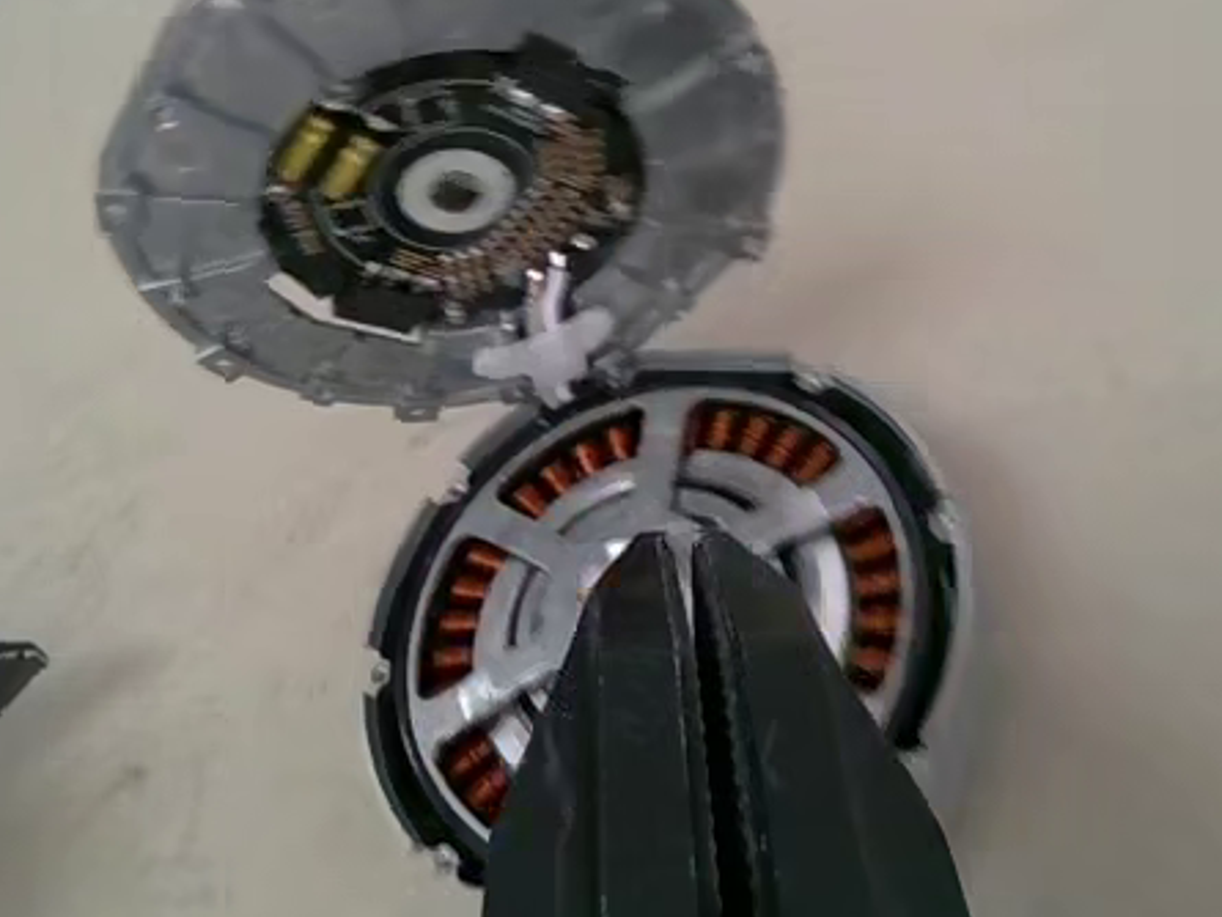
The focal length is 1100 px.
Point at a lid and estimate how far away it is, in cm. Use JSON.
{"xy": [223, 113], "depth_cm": 12.8}
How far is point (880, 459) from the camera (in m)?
0.147
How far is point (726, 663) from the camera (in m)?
0.079
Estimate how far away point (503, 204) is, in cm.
15.1
